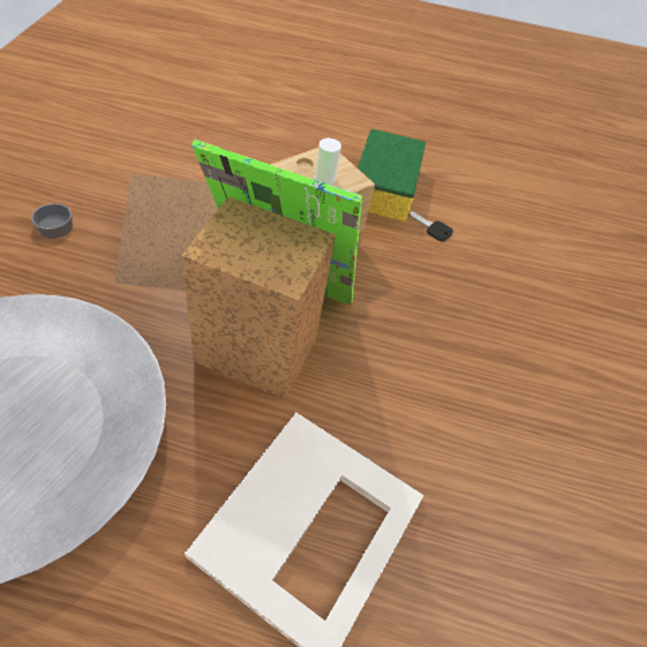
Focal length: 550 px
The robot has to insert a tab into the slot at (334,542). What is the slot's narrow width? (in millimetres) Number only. 40
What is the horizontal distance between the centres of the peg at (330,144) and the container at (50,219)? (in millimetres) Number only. 249
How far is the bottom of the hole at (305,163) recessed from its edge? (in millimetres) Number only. 5
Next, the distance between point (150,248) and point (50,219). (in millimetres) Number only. 113
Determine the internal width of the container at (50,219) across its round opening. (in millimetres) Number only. 32
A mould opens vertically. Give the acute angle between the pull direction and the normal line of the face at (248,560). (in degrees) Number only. 0
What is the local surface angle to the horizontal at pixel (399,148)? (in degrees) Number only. 0
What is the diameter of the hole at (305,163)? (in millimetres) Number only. 15
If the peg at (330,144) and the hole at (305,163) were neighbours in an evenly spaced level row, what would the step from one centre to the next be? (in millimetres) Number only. 27
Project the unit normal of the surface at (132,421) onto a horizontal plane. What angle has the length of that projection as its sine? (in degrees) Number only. 24
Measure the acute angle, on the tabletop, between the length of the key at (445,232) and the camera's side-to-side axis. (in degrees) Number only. 40
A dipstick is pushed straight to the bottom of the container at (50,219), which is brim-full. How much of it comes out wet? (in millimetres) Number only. 11
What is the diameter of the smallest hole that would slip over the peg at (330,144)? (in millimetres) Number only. 18
